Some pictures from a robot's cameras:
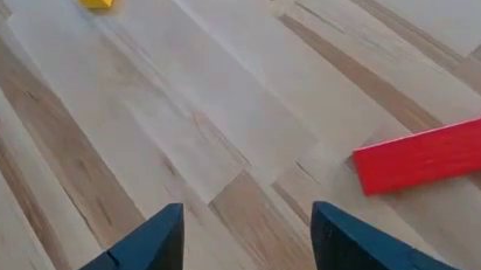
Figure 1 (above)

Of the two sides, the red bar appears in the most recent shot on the right.
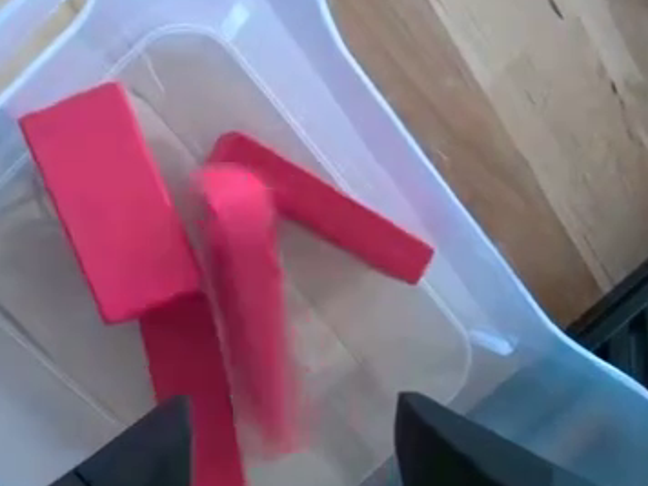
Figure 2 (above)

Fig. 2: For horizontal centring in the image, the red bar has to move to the right.
